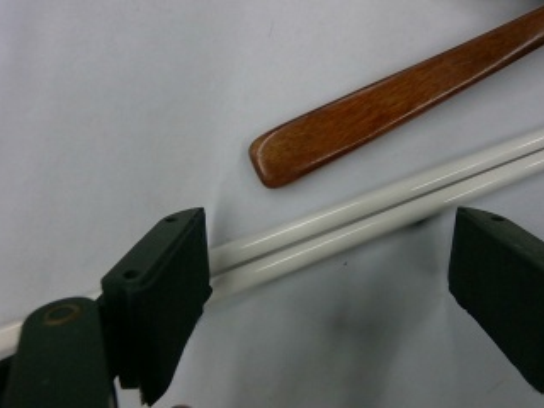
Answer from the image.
Are the camera and point 215,75 separated by more than 22 cm?
1: Yes
2: No
Answer:
2
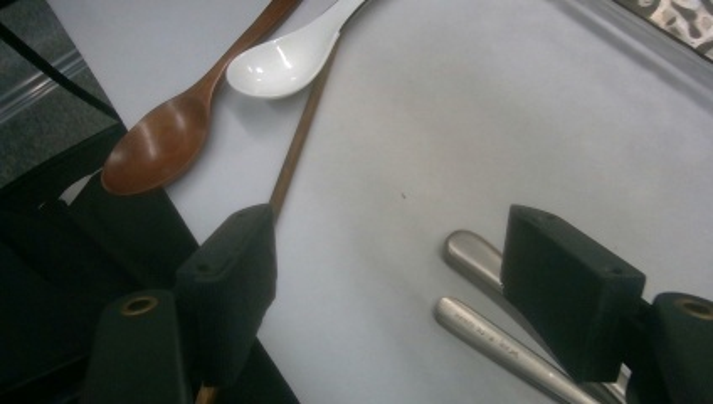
Are the camera and point 565,164 separated by more than 9 cm?
1: No
2: Yes
Answer:
2
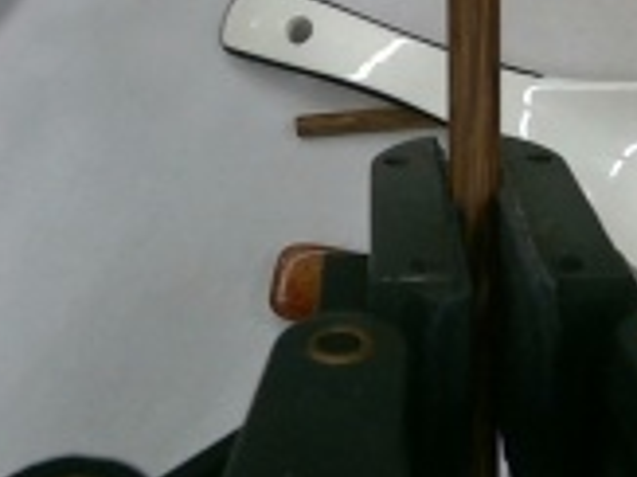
Are the camera and point 381,295 separated by more than 4.3 cm?
1: Yes
2: No
Answer:
1
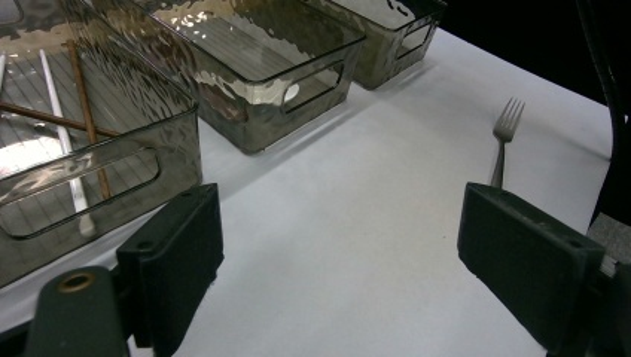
Are the camera and point 264,240 separated by more than 31 cm?
1: Yes
2: No
Answer:
2
